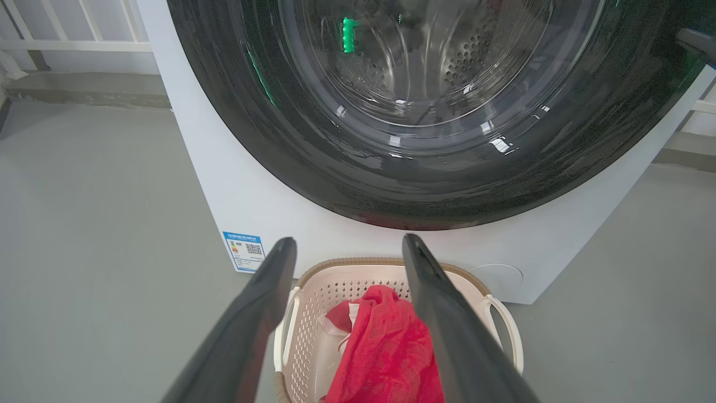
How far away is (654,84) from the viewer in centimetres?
21.7

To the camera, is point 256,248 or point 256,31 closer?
point 256,31

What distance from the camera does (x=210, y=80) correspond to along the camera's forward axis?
25.5 cm

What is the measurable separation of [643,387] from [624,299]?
0.176 m

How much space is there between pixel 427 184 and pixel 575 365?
40.5 cm

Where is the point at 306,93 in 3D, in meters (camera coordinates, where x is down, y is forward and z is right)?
(-0.108, 0.290, -0.054)

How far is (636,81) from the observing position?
8.69 inches

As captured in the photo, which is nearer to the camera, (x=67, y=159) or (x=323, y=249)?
(x=323, y=249)

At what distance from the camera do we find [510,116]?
0.938 feet

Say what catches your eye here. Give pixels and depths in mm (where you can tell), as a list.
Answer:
- blue energy sticker (244, 249): 459 mm
- basket (347, 263): 407 mm
- white railing (82, 46)
- washing machine door (424, 184): 313 mm

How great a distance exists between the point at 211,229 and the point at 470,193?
0.538 m

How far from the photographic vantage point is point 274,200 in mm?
380

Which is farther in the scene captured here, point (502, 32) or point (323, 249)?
point (323, 249)

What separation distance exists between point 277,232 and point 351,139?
7.92 inches

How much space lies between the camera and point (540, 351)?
0.433 metres

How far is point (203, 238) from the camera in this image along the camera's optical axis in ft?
1.909

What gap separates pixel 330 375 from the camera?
0.398 m

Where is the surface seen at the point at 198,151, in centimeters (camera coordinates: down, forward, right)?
(-5.4, 34.0, -19.9)
